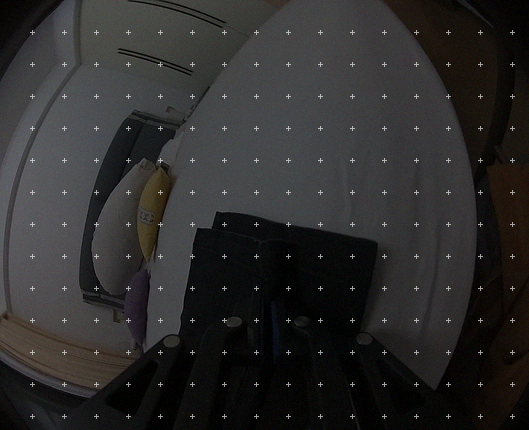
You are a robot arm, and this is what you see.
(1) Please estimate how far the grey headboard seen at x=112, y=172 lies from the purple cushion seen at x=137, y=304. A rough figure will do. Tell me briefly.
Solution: 1208 millimeters
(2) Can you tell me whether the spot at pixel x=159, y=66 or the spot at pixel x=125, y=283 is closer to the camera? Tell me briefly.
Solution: The spot at pixel x=125, y=283 is the nearer one.
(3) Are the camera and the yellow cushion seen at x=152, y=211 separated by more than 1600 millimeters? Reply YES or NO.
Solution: NO
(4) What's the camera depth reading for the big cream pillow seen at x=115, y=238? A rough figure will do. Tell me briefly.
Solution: It's about 995 millimeters away.
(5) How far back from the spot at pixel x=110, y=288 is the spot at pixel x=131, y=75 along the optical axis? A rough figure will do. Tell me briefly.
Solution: The gap is 285 millimeters.
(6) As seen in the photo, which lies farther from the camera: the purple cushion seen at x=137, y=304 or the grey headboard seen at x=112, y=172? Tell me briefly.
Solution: The grey headboard, by depth.
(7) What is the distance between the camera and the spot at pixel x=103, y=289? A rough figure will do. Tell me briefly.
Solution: Roughly 1377 millimeters from the viewpoint.
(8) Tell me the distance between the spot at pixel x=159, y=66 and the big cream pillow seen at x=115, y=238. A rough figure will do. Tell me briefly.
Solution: ~1705 millimeters
